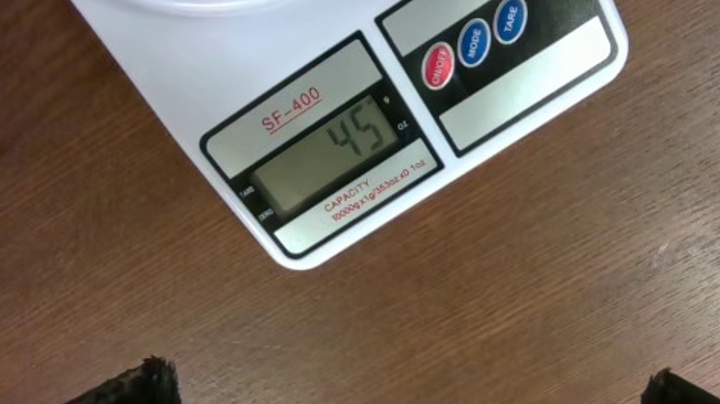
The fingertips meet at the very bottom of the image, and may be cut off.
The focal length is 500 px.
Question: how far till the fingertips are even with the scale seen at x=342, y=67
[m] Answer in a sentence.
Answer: Along where the gripper points, the separation between its tips and the scale seen at x=342, y=67 is 0.102 m.

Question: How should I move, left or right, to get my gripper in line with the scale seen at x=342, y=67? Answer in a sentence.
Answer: Compared with the jaws, the scale seen at x=342, y=67 is off to the left.

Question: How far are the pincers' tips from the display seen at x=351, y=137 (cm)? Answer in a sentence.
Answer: The gap between the jaw tips and the display seen at x=351, y=137 is about 10.5 cm.

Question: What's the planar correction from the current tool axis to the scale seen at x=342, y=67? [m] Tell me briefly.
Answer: You'd move 0.025 m to the left and 0.045 m up.

